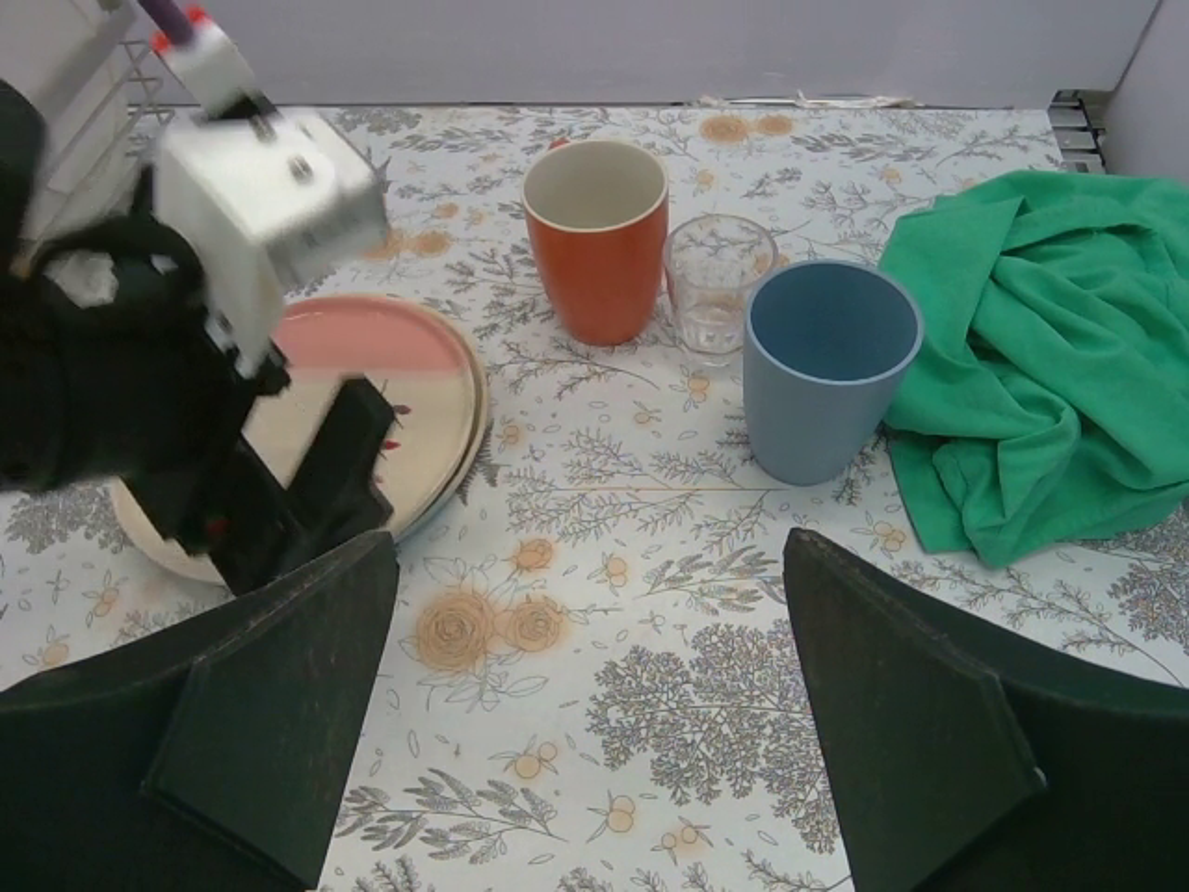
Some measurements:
Q1. After a left-right flip of the image, is the orange mug to the left or right of the light-blue cup?
(a) right
(b) left
A1. (a) right

Q2. In photo terms, if a rope tied to the light-blue cup is pulled rightwards, does the light-blue cup move away from the centre or toward the centre?
(a) toward the centre
(b) away from the centre
A2. (b) away from the centre

Q3. If the wrist turned the camera toward the green cloth at pixel (1037, 413), would it be turning left or right?
(a) right
(b) left
A3. (a) right

